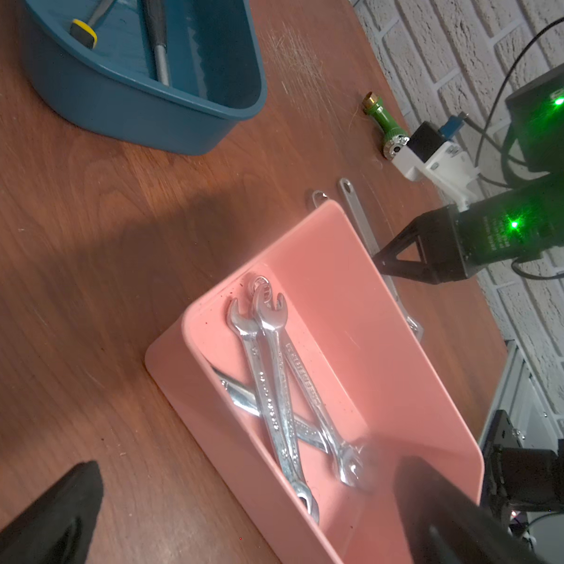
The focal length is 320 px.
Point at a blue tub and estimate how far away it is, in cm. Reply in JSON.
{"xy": [100, 87], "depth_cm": 18.1}
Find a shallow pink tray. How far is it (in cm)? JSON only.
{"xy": [388, 402], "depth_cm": 27.7}
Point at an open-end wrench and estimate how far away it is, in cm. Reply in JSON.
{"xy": [244, 325], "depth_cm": 24.4}
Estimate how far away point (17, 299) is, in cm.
16.9
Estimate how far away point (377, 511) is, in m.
0.256
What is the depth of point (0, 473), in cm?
14.7
